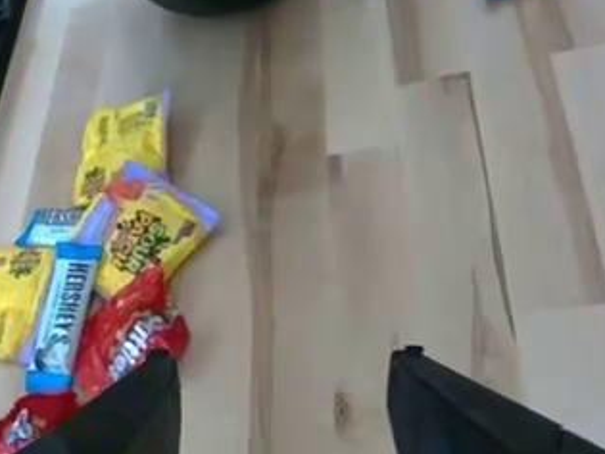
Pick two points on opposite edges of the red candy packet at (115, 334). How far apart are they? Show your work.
True size: about 6.4 cm
Opposite edges: (77, 353), (171, 308)
Size in the image = sqrt((171 - 77)^2 + (353 - 308)^2) = 104 px
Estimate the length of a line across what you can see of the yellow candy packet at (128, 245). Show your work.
True size: about 7.7 cm
Opposite edges: (96, 284), (176, 189)
Size in the image = sqrt((176 - 96)^2 + (284 - 189)^2) = 124 px
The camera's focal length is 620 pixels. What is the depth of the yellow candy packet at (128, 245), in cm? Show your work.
Distance = focal length * true size / size in the image = 620 * 7.7 / 124 = 38.5 cm
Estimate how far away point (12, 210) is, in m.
0.450
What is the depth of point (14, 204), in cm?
45.2
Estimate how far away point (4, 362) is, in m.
0.388
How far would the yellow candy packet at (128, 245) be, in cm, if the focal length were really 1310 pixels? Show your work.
Distance = focal length * true size / size in the image = 1310 * 7.7 / 124 = 81.3 cm
